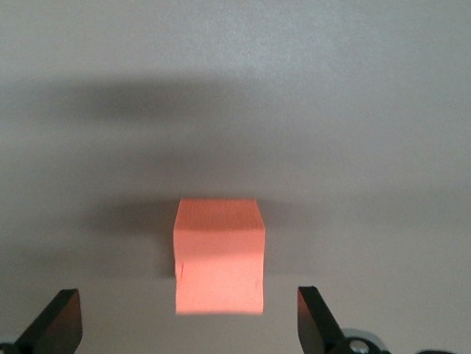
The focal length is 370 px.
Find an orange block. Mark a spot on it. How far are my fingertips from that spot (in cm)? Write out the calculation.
Where the fingertips would meet: at (189, 294), depth ≈ 16.4 cm
Orange block: at (218, 234), depth ≈ 23.4 cm
Forward = object depth - fingertip depth = 23.4 - 16.4 = 7.0 cm
Right of the fingertips ≈ 1.4 cm
Down from the fingertips ≈ -1.3 cm
Straight-line distance = √(forward² + right² + down²) = √(7.0² + 1.4² + (-1.3)²) = 7.3 cm
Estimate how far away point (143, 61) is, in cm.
26.8
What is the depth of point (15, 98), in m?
0.274
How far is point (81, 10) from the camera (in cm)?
25.9
